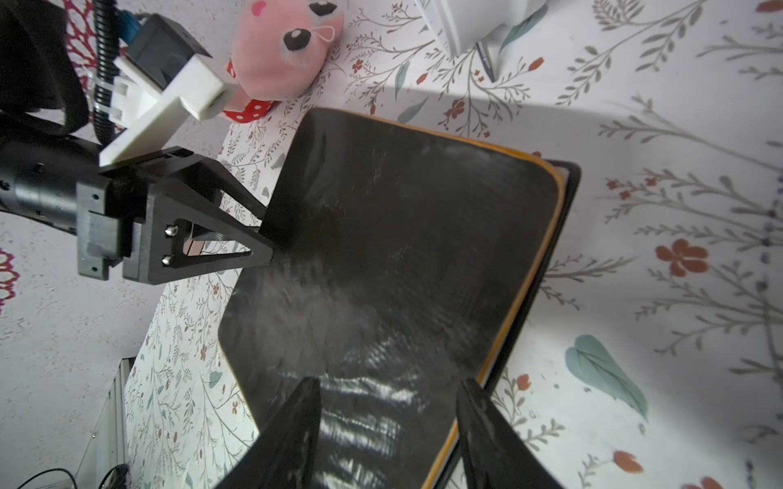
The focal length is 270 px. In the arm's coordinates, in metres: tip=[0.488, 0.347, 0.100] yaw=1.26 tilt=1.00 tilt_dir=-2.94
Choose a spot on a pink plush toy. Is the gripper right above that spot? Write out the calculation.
Pink plush toy: at (289, 31)
Going straight down, the gripper lands at: (437, 382)
Error right in the image ≈ -0.120 m
Error up in the image ≈ 0.283 m
Image right, in the arm's axes = (cos(yaw), sin(yaw)) = (cos(1.26), sin(1.26)) = (0.306, 0.952)
Image up, in the arm's axes = (-sin(yaw), cos(yaw)) = (-0.952, 0.306)
Move = error right × image right + error up × image up = -0.120 × (0.306, 0.952) + 0.283 × (-0.952, 0.306) = (-0.306, -0.028) m
Target = tip + move = (0.488, 0.347) + (-0.306, -0.028) = (0.182, 0.319) m
Distance to move = √((-0.306)² + (-0.028)²) = 0.307 m
Lined up (within 0.02 m)? 0.307 ≥ 0.02, so no
